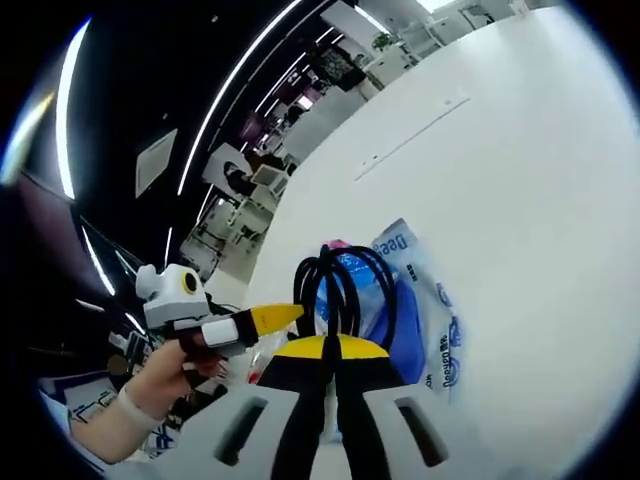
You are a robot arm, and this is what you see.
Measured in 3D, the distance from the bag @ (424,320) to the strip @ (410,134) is 34.0 cm.
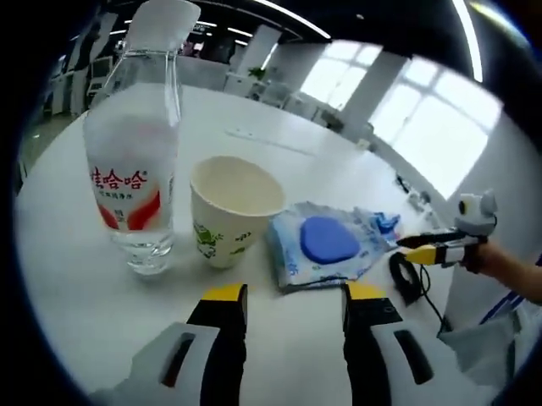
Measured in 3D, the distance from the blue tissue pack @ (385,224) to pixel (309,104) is 335.3 cm.
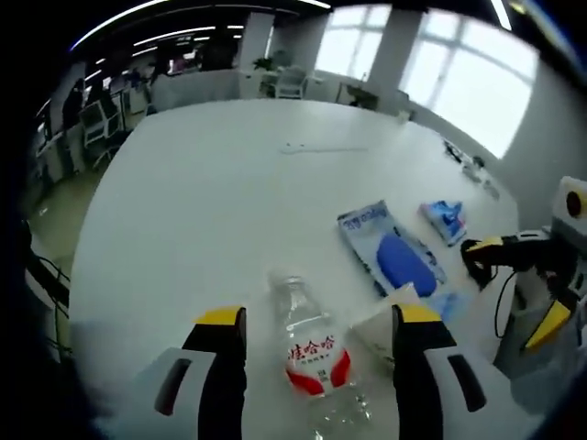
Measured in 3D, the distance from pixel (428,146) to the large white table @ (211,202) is 105.4 cm.
